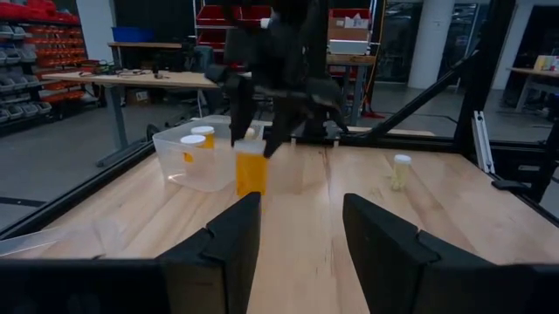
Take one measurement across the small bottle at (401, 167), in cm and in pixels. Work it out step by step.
Actual span ≈ 6.7 cm
Endpoints: (398, 190), (403, 154)
Span in the image = √((403 − 398)² + (190 − 154)²) = 36 px
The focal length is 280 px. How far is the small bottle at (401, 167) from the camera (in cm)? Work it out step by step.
Depth = focal length × actual span / span in the image = 280 × 6.7 / 36 = 52.1 cm
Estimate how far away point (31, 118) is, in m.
3.851
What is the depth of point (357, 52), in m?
2.306
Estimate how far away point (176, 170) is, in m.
0.494
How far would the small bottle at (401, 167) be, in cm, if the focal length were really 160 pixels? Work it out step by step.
Depth = focal length × actual span / span in the image = 160 × 6.7 / 36 = 29.8 cm
